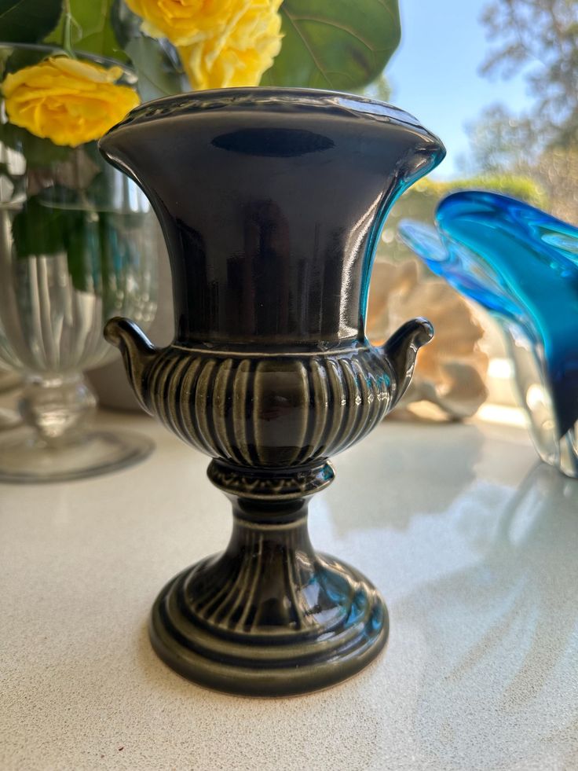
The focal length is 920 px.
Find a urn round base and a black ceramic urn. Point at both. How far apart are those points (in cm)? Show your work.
Urn round base: at (274, 647), depth ≈ 27.0 cm
Black ceramic urn: at (270, 361), depth ≈ 25.7 cm
Offset across the image ≈ 8.3 cm
Depth offset = 27.0 - 25.7 = 1.3 cm
Total distance = √(offset across the image² + depth offset²) = √(8.3² + 1.3²) = 8.4 cm
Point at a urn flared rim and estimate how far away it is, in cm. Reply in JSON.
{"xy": [276, 104], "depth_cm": 23.4}
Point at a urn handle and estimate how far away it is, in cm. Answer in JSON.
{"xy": [133, 354], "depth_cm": 28.3}
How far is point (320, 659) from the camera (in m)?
0.27
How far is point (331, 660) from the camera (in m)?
0.27
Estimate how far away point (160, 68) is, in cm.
39.4
